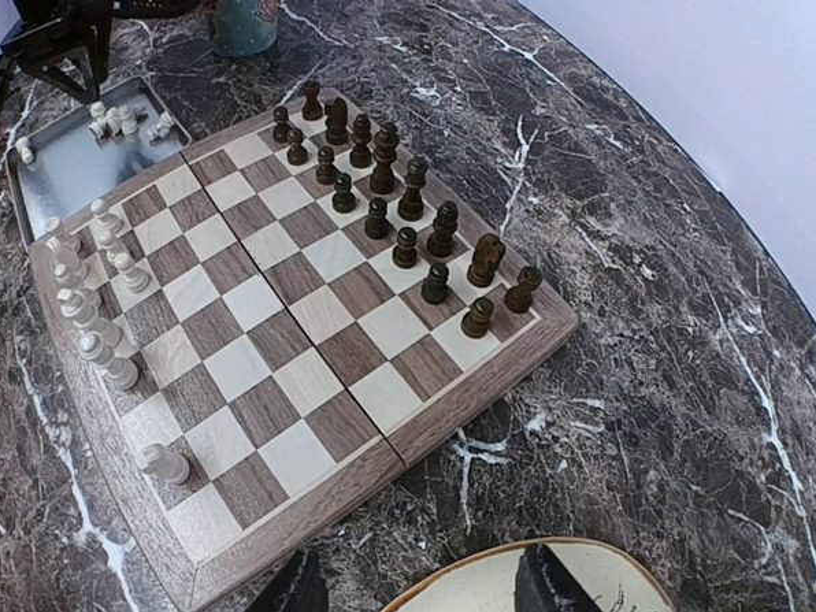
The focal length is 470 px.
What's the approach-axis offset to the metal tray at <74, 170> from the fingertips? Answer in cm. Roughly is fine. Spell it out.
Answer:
Thirty centimetres
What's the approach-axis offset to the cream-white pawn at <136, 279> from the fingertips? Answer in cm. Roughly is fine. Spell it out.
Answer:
Eighteen centimetres
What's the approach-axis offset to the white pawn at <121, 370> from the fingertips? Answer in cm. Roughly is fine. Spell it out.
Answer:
Thirteen centimetres
